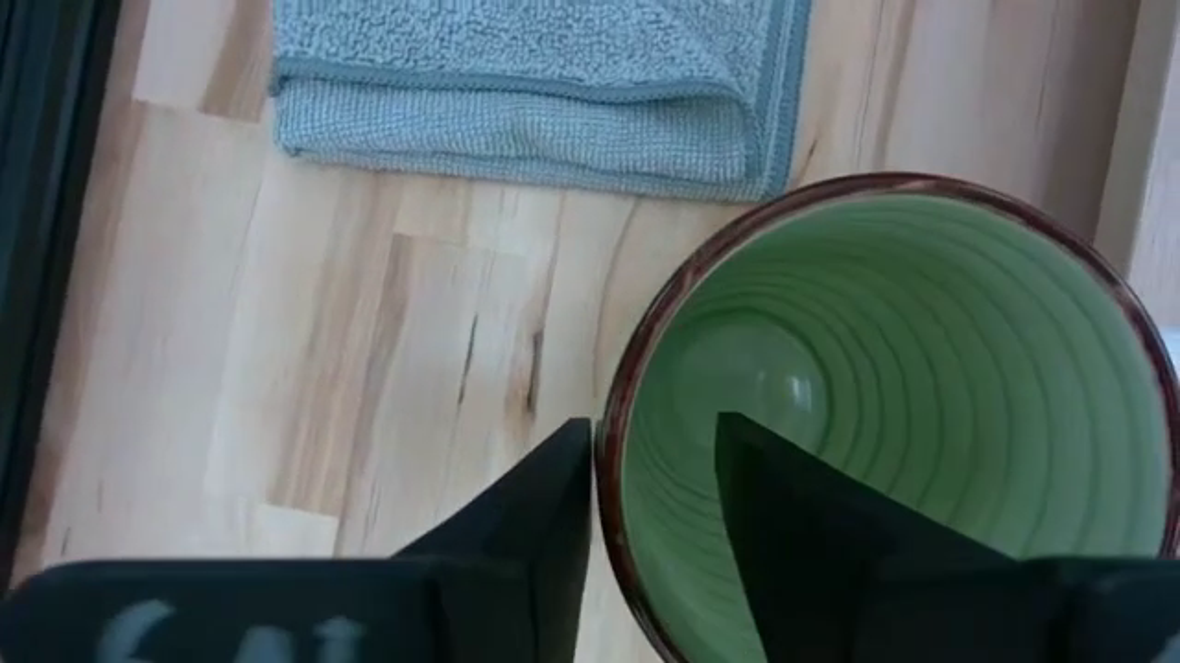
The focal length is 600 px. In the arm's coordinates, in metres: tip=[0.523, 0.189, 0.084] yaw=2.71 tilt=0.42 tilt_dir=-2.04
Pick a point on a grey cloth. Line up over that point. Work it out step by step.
Grey cloth: at (616, 94)
Going straight down, the gripper lands at: (631, 421)
Offset right in the image ≈ -0.003 m
Offset up in the image ≈ 0.093 m
Image right, in the arm's axes = (cos(yaw), sin(yaw)) = (cos(2.71), sin(2.71)) = (-0.908, 0.418)
Image up, in the arm's axes = (-sin(yaw), cos(yaw)) = (-0.418, -0.908)
Move = offset right · image right + offset up · image up = -0.003 · (-0.908, 0.418) + 0.093 · (-0.418, -0.908) = (-0.036, -0.086) m
New position = tip + move = (0.523, 0.189) + (-0.036, -0.086) = (0.487, 0.103) m
Length of the move = √((-0.036)² + (-0.086)²) = 0.093 m
Lined up already (within 0.02 m)? 0.093 ≥ 0.02, so no
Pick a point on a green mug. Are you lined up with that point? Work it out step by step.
Green mug: at (895, 319)
Going straight down, the gripper lands at: (631, 421)
Offset right in the image ≈ 0.057 m
Offset up in the image ≈ 0.025 m
Image right, in the arm's axes = (cos(yaw), sin(yaw)) = (cos(2.71), sin(2.71)) = (-0.908, 0.418)
Image up, in the arm's axes = (-sin(yaw), cos(yaw)) = (-0.418, -0.908)
Move = offset right · image right + offset up · image up = 0.057 · (-0.908, 0.418) + 0.025 · (-0.418, -0.908) = (-0.062, 0.001) m
New position = tip + move = (0.523, 0.189) + (-0.062, 0.001) = (0.461, 0.190) m
Length of the move = √((-0.062)² + 0.001²) = 0.062 m
Lined up (within 0.02 m)? 0.062 ≥ 0.02, so no
